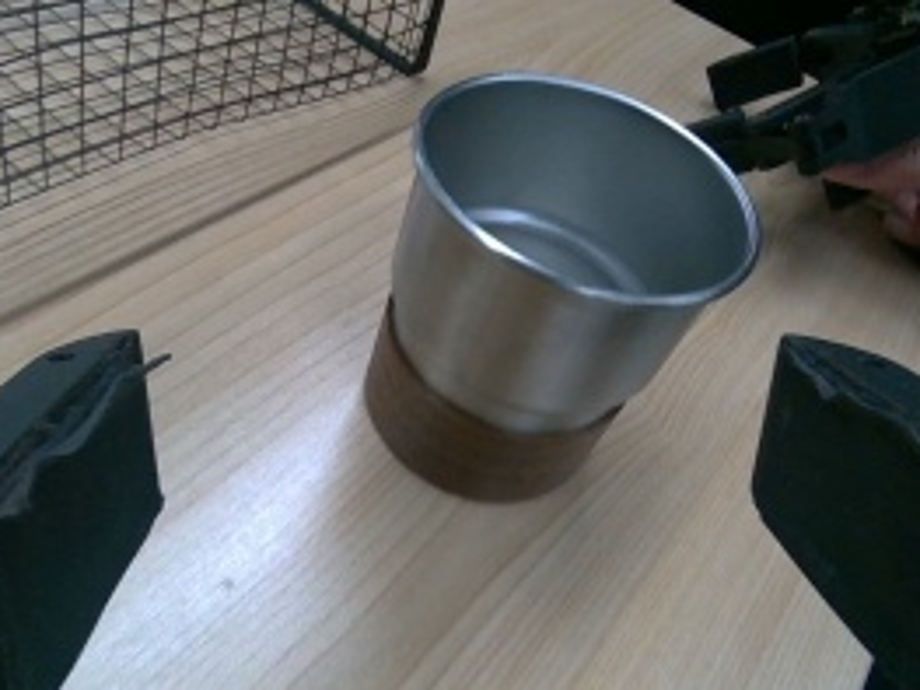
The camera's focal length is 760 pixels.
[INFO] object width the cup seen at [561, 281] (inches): 2.7
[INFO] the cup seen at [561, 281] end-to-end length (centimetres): 10.9
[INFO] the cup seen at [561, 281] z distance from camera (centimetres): 14.4
